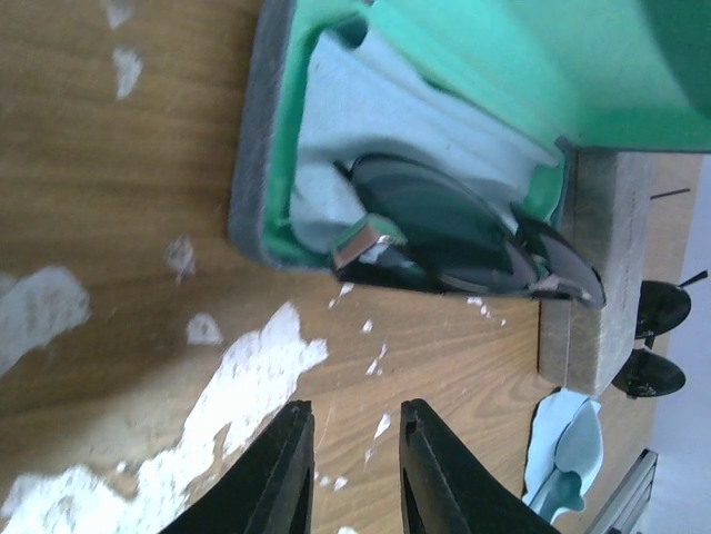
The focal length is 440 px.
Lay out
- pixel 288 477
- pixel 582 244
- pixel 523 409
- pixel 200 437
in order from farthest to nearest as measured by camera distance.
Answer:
pixel 523 409 > pixel 582 244 > pixel 200 437 > pixel 288 477

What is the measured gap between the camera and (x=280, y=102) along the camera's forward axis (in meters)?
0.092

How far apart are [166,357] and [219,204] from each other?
0.038 m

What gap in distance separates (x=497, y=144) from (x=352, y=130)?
0.079 metres

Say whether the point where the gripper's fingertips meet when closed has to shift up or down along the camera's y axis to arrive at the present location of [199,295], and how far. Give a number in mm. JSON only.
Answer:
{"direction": "up", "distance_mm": 29}

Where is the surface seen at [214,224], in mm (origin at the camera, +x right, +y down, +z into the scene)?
(-33, -11, 103)

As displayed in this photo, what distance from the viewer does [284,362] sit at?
0.410ft

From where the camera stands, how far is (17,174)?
76mm

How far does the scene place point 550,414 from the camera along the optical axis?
28.7cm

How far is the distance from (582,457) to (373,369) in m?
0.230

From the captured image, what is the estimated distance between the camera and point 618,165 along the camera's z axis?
19.7 centimetres

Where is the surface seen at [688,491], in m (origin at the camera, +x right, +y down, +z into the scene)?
(0.488, 0.320, 0.630)

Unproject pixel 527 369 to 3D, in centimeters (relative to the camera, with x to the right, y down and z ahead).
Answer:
(9.9, 5.6, 24.9)

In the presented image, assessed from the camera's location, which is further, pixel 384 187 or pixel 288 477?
pixel 384 187

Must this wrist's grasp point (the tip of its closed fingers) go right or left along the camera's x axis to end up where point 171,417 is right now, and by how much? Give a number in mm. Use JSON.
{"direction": "left", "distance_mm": 44}

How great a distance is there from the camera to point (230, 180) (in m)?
0.104

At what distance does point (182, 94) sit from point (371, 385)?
108mm

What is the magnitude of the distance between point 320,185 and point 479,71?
0.210 ft

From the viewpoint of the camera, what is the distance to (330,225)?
4.59 inches

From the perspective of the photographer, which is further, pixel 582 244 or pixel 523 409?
pixel 523 409

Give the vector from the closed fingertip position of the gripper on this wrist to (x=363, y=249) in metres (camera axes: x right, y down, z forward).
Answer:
(0.001, -0.039, 0.000)

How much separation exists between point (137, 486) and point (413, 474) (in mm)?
66

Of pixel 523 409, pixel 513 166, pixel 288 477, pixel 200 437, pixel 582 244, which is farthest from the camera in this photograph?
pixel 523 409

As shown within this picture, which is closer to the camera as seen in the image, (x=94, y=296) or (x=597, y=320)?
(x=94, y=296)

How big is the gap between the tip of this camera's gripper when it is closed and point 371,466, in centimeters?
7.7

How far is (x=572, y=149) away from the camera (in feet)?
0.652

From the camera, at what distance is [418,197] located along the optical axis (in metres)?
0.121
